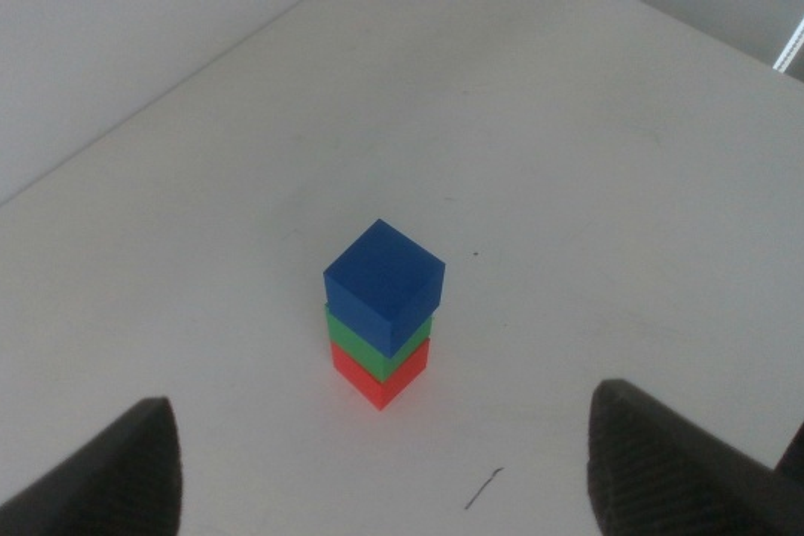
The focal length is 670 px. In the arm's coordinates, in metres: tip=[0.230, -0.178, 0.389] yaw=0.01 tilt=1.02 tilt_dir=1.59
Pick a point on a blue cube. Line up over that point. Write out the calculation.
Blue cube: at (386, 274)
Where the gripper would land: below the image
Offset right in the image ≈ -0.001 m
Offset up in the image ≈ 0.175 m
Image right, in the arm's axes = (cos(yaw), sin(yaw)) = (cos(0.01), sin(0.01)) = (1.000, 0.010)
Image up, in the arm's axes = (-sin(yaw), cos(yaw)) = (-0.010, 1.000)
Move = offset right × image right + offset up × image up = -0.001 × (1.000, 0.010) + 0.175 × (-0.010, 1.000) = (-0.003, 0.175) m
Target = tip + move = (0.230, -0.178) + (-0.003, 0.175) = (0.227, -0.003) m
Length of the move = √((-0.003)² + 0.175²) = 0.175 m
Lined up already (within 0.02 m)? 0.175 ≥ 0.02, so no
